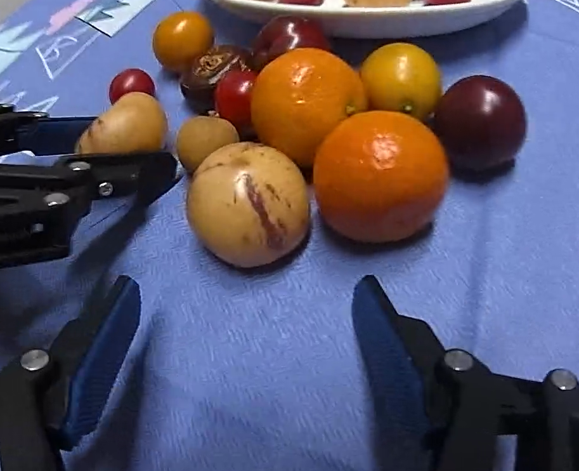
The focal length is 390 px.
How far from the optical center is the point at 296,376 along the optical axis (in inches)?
4.76

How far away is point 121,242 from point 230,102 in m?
0.078

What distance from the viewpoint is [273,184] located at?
124mm

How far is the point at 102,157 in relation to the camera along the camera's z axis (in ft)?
0.444

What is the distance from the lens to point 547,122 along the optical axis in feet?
0.516

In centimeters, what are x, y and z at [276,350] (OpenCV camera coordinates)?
(-0.4, 3.9, 12.7)

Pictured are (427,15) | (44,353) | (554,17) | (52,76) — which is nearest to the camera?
(44,353)

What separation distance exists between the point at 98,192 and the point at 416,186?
0.110 m

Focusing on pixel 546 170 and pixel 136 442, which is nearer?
pixel 136 442

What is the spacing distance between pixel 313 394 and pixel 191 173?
10.2cm

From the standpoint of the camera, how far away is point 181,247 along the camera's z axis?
15.3 centimetres

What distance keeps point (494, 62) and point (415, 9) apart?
6.5cm

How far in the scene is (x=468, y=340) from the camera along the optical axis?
117mm

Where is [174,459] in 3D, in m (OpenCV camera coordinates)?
(-0.035, 0.075, 0.109)

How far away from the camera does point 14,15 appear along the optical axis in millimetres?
362

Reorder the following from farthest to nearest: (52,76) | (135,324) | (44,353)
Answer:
(52,76) → (135,324) → (44,353)

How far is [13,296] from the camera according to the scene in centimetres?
14.9

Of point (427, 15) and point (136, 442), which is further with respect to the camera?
point (427, 15)

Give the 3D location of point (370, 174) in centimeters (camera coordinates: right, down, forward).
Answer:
(2.4, -1.8, 11.3)

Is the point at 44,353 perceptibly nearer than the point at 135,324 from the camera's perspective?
Yes

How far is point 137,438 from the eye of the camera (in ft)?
0.372

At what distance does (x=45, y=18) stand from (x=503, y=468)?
543 millimetres

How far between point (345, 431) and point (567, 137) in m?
0.163
